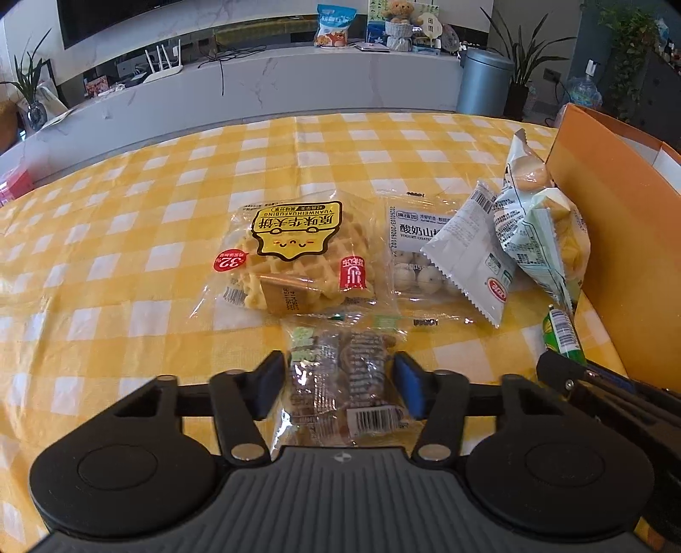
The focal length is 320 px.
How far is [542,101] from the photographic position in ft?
5.09

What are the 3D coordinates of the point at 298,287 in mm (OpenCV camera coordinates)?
(-21, 3, 151)

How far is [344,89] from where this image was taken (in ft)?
4.16

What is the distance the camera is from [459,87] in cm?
128.1

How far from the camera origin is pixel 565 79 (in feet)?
4.61

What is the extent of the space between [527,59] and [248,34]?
145.1 cm

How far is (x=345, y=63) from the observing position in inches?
45.91

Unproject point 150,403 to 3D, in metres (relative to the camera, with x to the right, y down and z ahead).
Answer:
(-0.057, 0.036, 0.077)

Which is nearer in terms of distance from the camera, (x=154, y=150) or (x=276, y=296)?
(x=276, y=296)

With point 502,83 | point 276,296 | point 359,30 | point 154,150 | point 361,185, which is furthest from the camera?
point 359,30

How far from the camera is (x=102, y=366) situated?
0.490ft

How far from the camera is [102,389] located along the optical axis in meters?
0.14

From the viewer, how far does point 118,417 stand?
64mm

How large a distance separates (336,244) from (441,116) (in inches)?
12.25

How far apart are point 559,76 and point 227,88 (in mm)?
2028

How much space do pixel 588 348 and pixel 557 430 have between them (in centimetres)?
14.5

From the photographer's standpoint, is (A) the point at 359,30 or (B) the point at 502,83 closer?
(B) the point at 502,83

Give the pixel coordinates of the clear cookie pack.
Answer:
(341, 383)
